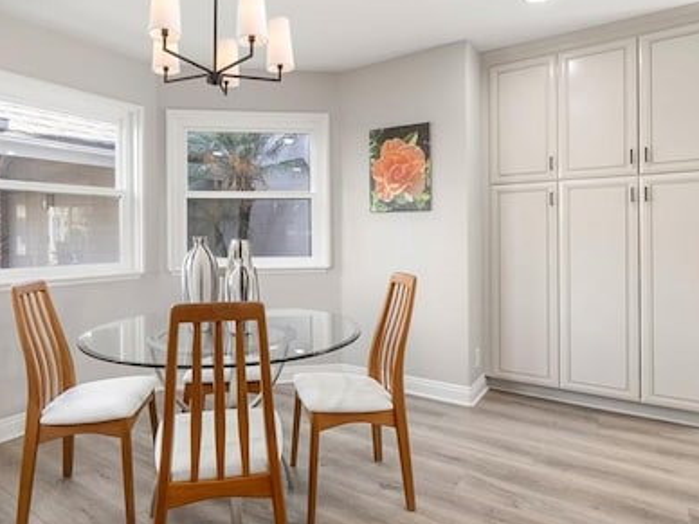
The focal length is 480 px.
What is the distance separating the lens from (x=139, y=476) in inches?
87.5

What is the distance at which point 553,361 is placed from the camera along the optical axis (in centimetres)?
336

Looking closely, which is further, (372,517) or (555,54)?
(555,54)

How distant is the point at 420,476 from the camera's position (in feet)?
7.66

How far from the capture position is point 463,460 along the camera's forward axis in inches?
99.3

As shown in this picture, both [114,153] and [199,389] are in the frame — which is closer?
[199,389]

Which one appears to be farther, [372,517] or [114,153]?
[114,153]

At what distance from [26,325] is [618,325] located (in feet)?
10.7

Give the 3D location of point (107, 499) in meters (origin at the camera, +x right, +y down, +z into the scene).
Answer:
(-1.06, 1.03, 2.01)

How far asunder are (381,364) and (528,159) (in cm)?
187

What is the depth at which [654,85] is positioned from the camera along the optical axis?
2997mm

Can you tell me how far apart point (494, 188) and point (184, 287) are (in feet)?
7.70

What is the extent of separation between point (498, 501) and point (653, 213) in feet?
6.47

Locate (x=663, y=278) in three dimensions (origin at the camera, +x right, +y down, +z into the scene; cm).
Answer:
(182, 9, 304)

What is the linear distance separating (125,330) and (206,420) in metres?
0.72

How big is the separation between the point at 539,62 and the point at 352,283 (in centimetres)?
200

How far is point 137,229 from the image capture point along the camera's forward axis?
324 centimetres

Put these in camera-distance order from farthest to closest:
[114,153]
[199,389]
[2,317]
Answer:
[114,153]
[2,317]
[199,389]

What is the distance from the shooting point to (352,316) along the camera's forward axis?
3730 mm

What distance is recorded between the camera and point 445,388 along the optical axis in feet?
11.1

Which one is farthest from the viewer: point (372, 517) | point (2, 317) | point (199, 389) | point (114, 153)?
point (114, 153)

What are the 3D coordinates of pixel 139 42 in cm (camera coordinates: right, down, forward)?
(-137, -143, 293)

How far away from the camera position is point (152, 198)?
3.32m
